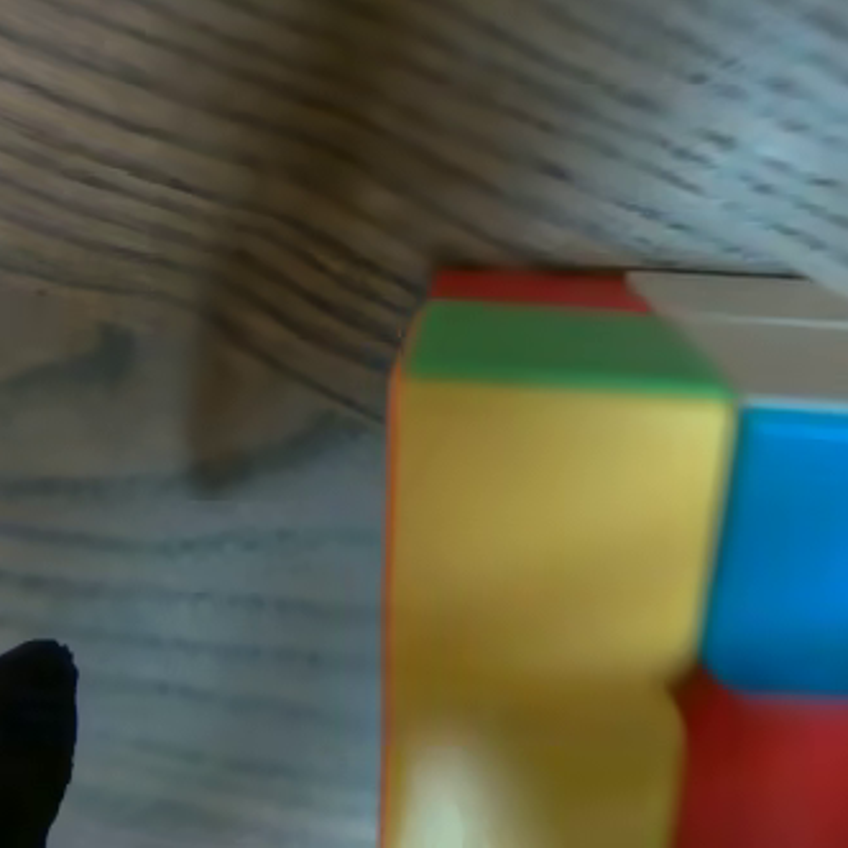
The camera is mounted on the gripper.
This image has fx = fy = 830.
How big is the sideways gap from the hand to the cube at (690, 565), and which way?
The side offset from the fingertips to the cube at (690, 565) works out to 1.7 centimeters to the right.
